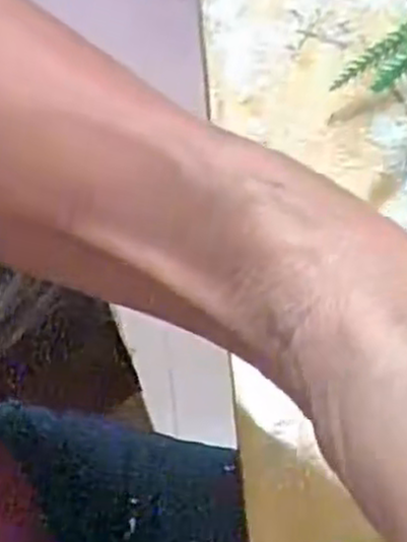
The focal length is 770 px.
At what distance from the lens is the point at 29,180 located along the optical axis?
0.612ft

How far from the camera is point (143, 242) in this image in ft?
0.561

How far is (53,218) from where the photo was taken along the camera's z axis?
0.187 m

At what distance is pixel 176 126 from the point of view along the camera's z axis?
169 millimetres

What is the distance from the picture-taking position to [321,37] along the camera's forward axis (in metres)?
0.339

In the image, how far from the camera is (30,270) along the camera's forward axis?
0.713 feet

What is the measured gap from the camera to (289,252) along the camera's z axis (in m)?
0.142
